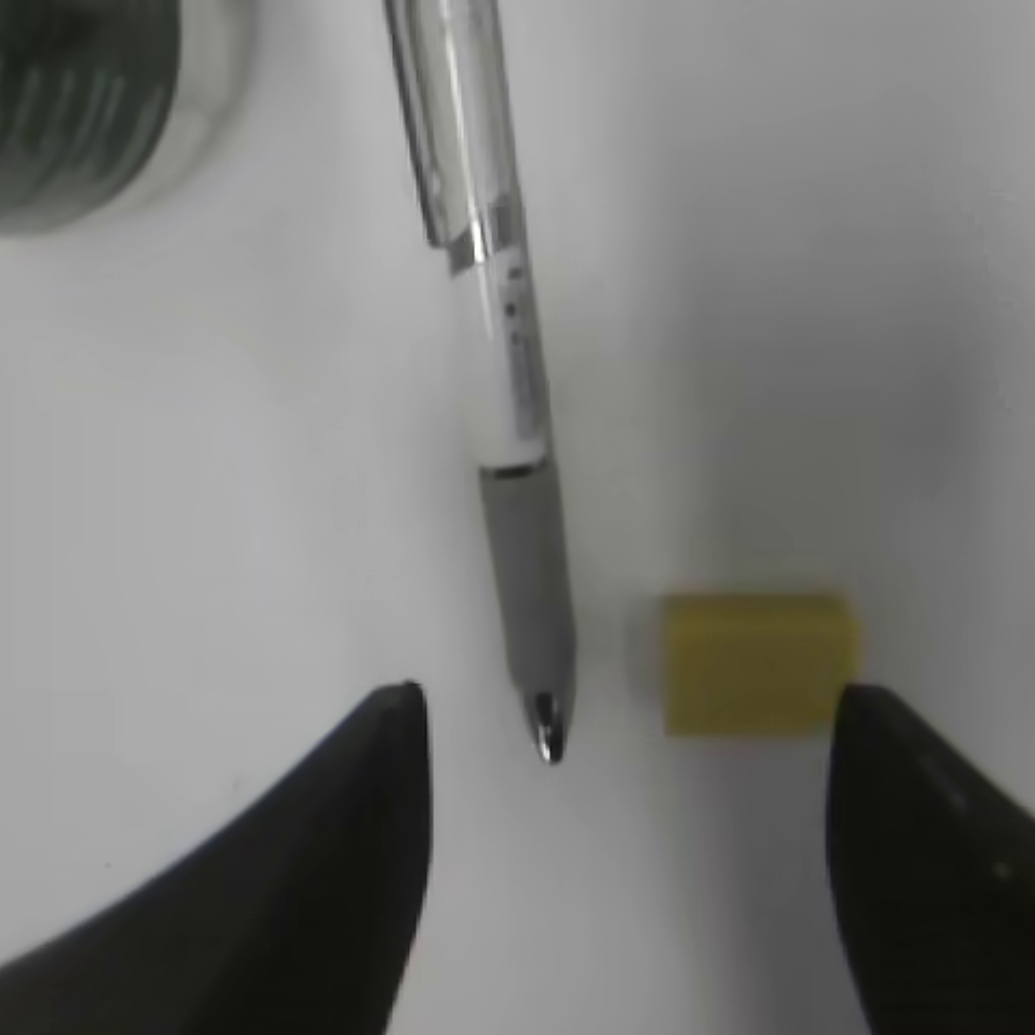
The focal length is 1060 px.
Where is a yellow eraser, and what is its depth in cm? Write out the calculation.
Pixel: (760, 667)
Edge pixels: (665, 666), (857, 666)
Apparent size = 857 - 665 = 192 px
Physical size ~ 3.2 cm
Distance = focal length * physical size / apparent size = 1060 * 3.2 / 192 = 17.7 cm
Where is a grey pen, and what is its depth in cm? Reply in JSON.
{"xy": [447, 42], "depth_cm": 15.1}
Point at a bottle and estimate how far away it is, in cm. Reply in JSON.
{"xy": [65, 113], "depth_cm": 11.5}
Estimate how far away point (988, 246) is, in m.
0.16
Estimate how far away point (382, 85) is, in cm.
16.1
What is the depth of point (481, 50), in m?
0.15
